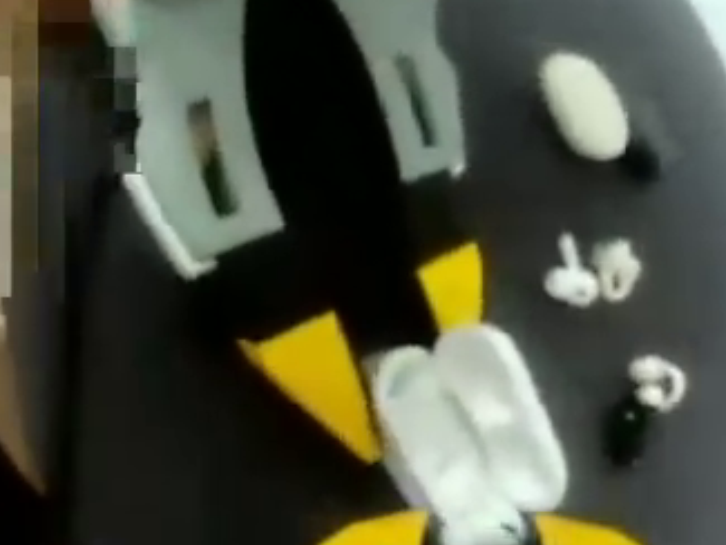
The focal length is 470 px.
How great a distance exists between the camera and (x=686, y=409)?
21.4 cm

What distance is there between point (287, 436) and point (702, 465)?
0.782 feet

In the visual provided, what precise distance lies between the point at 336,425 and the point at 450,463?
33 millimetres

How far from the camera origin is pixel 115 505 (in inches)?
4.30

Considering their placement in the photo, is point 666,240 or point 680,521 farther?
point 666,240

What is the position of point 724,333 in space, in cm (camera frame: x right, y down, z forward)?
(24.6, 4.1, 25.5)

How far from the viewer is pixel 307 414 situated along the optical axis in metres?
0.139

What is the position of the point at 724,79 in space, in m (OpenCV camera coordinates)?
(0.432, -0.259, 0.430)

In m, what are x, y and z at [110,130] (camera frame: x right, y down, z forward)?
(-0.086, -0.046, 0.137)

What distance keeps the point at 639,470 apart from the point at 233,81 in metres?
0.230

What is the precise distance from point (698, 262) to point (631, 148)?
10.1 cm

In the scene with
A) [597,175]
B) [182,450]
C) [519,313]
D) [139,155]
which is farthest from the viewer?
[597,175]

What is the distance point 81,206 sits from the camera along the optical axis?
0.128 meters

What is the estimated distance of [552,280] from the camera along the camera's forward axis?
0.618 ft

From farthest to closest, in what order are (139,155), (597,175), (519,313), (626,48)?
(626,48) > (597,175) > (519,313) > (139,155)

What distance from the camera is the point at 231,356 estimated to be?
0.136 meters

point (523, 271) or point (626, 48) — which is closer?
point (523, 271)

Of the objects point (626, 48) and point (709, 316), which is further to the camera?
point (626, 48)

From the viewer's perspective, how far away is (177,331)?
13.2 centimetres

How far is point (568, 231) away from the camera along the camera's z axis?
209mm

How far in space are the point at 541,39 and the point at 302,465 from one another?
0.860 ft

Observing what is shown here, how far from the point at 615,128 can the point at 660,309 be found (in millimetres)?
105

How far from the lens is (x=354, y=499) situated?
5.36 inches
